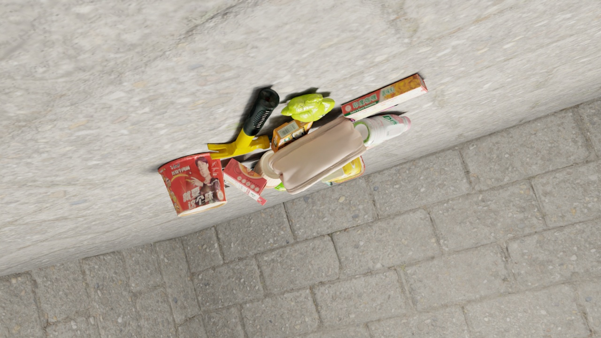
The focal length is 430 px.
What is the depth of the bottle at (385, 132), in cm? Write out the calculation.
Edges: (361, 137), (409, 118)
Physical size ≈ 12.7 cm
Apparent size = √((409 - 361)² + (137 - 118)²) = 52 px
Distance from the camera = focal length × physical size / apparent size = 430 × 12.7 / 52 = 105.0 cm
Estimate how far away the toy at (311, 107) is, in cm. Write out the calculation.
Edges: (281, 112), (334, 105)
Physical size ≈ 9.1 cm
Apparent size = √((334 - 281)² + (112 - 105)²) = 53 px
Distance from the camera = focal length × physical size / apparent size = 430 × 9.1 / 53 = 73.8 cm
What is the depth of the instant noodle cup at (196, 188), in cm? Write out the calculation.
Edges: (168, 191), (223, 175)
Physical size ≈ 12.4 cm
Apparent size = √((223 - 168)² + (191 - 175)²) = 57 px
Distance from the camera = focal length × physical size / apparent size = 430 × 12.4 / 57 = 93.5 cm
